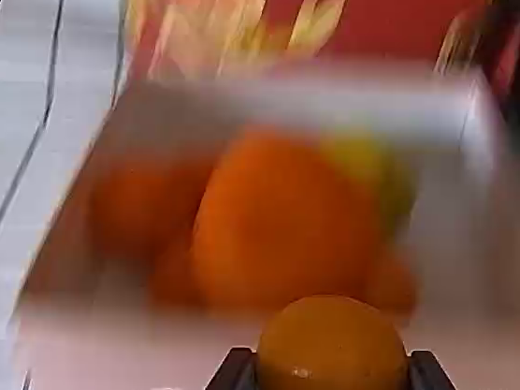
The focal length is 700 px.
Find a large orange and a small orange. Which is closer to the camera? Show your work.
Large orange: at (285, 231), depth ≈ 24.8 cm
Small orange: at (332, 362), depth ≈ 12.3 cm
Depths: 12.3 < 24.8
Answer: small orange
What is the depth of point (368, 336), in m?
0.127
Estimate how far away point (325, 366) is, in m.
0.122
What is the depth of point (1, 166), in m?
0.407
